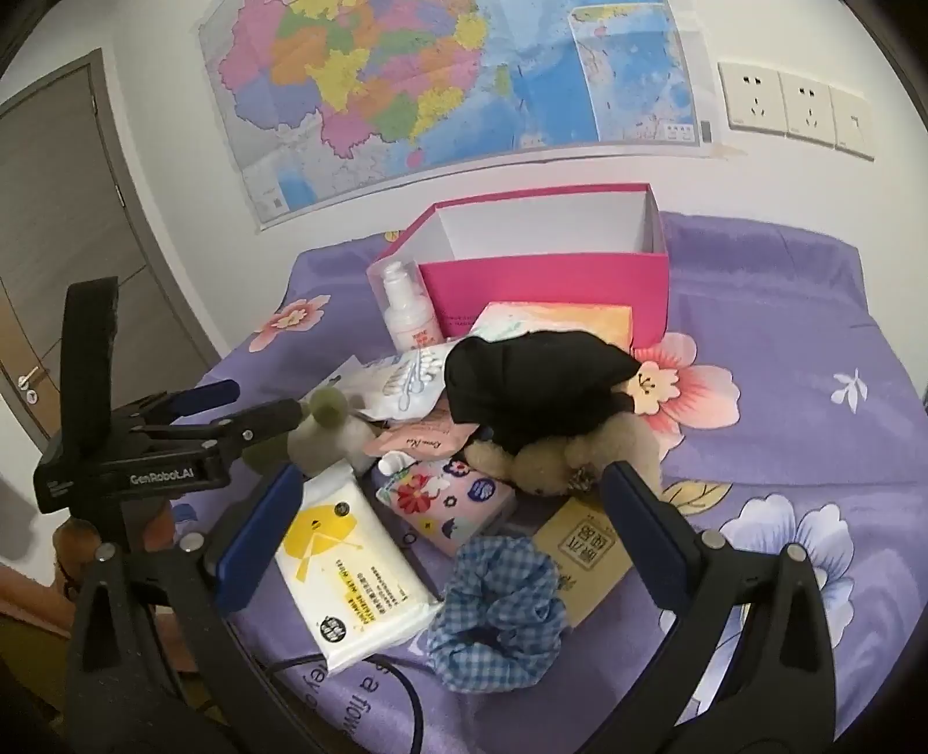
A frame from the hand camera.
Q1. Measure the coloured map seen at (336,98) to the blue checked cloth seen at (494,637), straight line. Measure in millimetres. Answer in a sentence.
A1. Taking depth into account, the coloured map seen at (336,98) and the blue checked cloth seen at (494,637) are 698 mm apart.

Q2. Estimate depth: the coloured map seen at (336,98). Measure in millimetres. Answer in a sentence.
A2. Relative to the camera, the coloured map seen at (336,98) sits at a depth of 458 mm.

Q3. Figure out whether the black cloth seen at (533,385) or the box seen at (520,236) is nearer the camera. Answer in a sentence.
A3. Between the box seen at (520,236) and the black cloth seen at (533,385), the lens is nearest to the black cloth.

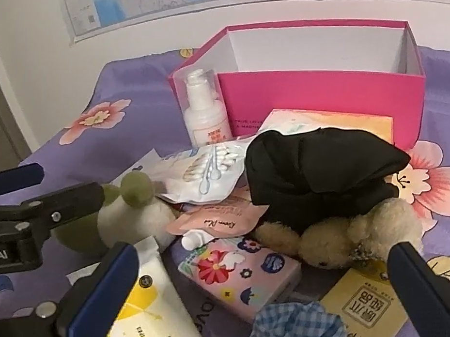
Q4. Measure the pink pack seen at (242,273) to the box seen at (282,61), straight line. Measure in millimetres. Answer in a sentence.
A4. Taking depth into account, the pink pack seen at (242,273) and the box seen at (282,61) are 363 mm apart.

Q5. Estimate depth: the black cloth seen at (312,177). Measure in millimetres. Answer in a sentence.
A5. Relative to the camera, the black cloth seen at (312,177) sits at a depth of 167 mm.

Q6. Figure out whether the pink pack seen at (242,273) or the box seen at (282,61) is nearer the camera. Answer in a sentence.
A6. Between the box seen at (282,61) and the pink pack seen at (242,273), the lens is nearest to the pink pack.

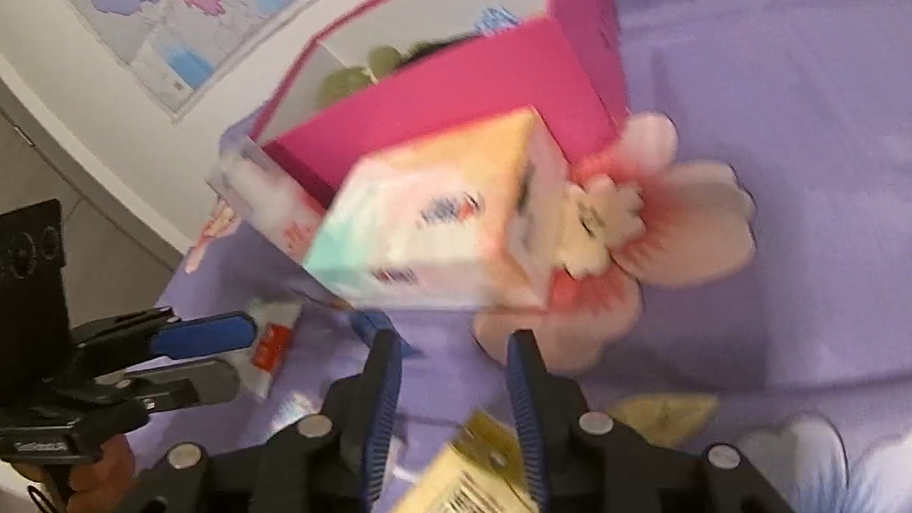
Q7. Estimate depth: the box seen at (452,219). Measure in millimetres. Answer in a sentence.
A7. Relative to the camera, the box seen at (452,219) sits at a depth of 184 mm.

